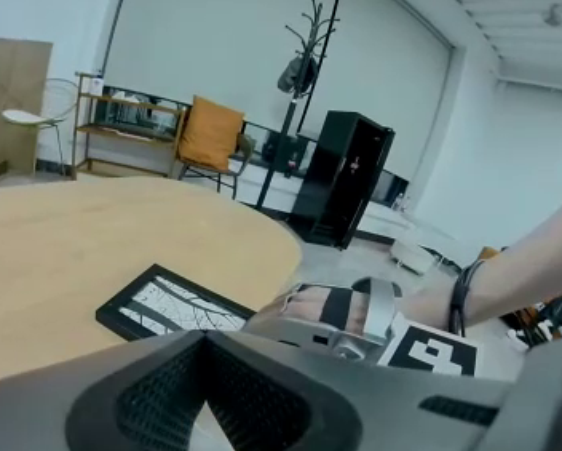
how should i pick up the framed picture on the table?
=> grip it gently by the edges of the frame and avoid pressing on the front.
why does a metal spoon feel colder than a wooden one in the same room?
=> metal conducts heat away from your hand faster than wood does, so it feels colder even at the same temperature.
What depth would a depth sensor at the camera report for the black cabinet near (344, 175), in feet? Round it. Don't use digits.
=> seven feet
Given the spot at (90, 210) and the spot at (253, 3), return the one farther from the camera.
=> the spot at (253, 3)
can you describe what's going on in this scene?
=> a hand wearing a gripper device is reaching over a light wooden table, where a black-framed picture lies near the edge. behind it there's a room with a chair holding an orange cushion, a coat stand, a shelf and a black cabinet. a big pale blind or screen covers much of the back wall.
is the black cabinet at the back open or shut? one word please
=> open
